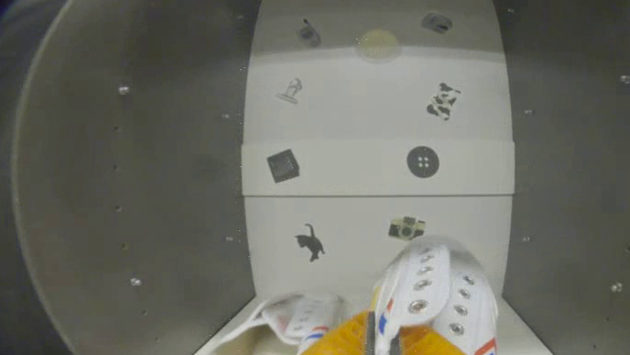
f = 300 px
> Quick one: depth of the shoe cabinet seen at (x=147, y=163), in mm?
225 millimeters
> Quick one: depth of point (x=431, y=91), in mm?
339 millimeters
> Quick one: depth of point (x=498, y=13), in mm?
308 millimeters
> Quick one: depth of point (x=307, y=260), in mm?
371 millimeters
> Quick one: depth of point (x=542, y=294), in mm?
216 millimeters
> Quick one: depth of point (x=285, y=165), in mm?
373 millimeters
